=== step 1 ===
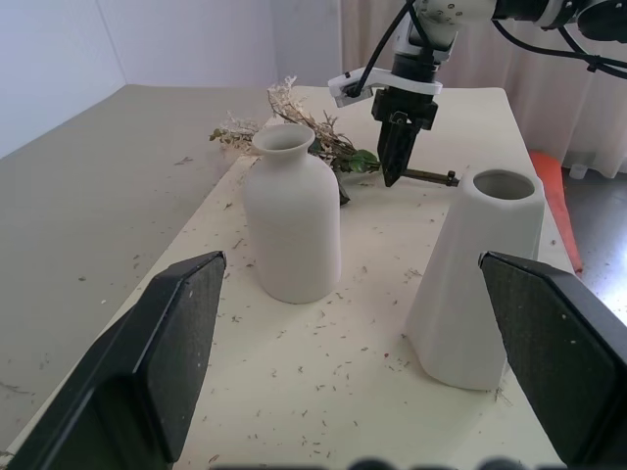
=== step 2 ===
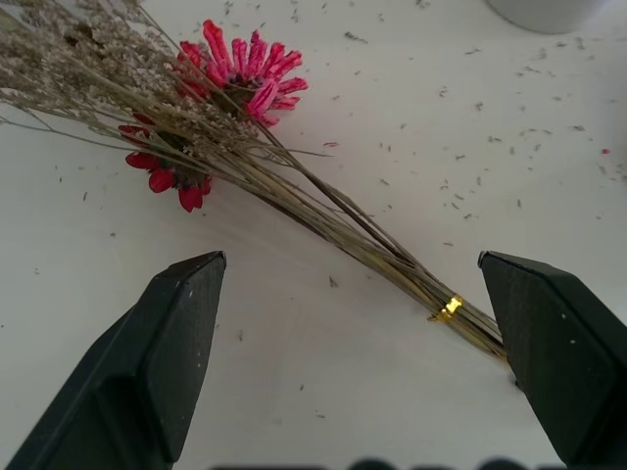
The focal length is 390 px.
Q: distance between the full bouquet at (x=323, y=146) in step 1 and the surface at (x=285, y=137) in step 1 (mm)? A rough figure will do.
approx. 163 millimetres

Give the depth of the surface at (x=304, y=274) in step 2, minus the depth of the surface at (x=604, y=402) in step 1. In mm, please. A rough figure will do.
106 millimetres

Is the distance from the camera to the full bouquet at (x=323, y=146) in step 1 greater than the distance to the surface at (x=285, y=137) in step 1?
yes

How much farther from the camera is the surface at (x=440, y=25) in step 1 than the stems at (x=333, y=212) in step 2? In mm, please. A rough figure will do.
185 millimetres

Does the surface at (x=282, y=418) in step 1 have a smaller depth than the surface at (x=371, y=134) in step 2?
no

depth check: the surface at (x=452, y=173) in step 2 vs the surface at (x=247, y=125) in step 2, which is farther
the surface at (x=452, y=173) in step 2

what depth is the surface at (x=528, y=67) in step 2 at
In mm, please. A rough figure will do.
approx. 208 millimetres

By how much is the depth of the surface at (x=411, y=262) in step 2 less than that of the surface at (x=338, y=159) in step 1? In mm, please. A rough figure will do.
283 millimetres

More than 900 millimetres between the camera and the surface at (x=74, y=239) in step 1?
no

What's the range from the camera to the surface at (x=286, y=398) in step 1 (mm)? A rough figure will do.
approx. 266 millimetres

